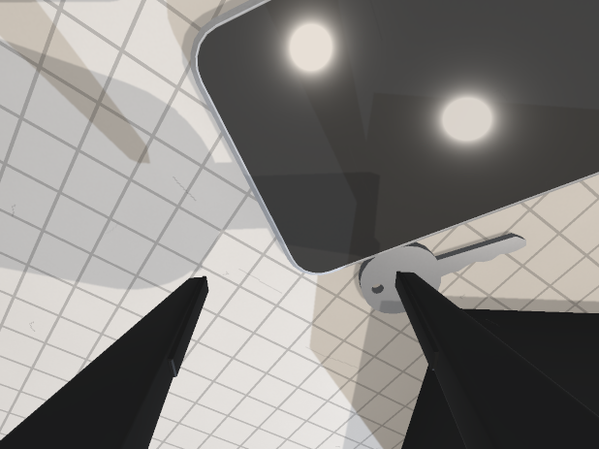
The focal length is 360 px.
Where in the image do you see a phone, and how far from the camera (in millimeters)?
(405, 110), 87 millimeters

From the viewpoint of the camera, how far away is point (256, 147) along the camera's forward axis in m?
0.09

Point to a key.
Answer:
(424, 267)

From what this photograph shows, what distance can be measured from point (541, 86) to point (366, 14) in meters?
0.05

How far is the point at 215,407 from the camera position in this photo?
146 mm

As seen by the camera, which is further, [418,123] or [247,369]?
[247,369]

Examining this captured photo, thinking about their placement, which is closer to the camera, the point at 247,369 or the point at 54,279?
the point at 54,279

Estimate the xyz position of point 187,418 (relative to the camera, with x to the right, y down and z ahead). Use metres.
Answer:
(-0.047, 0.081, 0.148)

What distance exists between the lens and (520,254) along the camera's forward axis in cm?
11.7

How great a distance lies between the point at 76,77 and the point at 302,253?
7.4cm

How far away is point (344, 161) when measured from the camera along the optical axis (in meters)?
0.09

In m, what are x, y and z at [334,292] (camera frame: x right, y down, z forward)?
(0.012, 0.023, 0.122)

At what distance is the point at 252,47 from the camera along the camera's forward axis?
80 mm

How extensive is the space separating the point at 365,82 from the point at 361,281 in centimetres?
6.1

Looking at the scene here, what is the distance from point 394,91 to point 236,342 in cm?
9.9

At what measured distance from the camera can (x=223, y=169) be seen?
10.1cm

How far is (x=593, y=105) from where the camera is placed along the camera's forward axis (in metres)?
0.09

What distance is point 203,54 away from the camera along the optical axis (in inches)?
3.17
